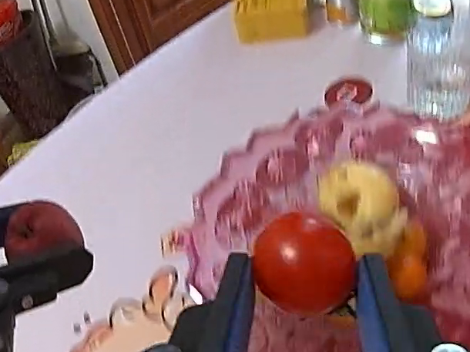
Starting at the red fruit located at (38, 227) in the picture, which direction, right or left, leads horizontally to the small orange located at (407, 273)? right
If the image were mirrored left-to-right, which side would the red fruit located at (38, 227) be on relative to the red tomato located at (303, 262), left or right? right
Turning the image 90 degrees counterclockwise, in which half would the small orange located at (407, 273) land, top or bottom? top
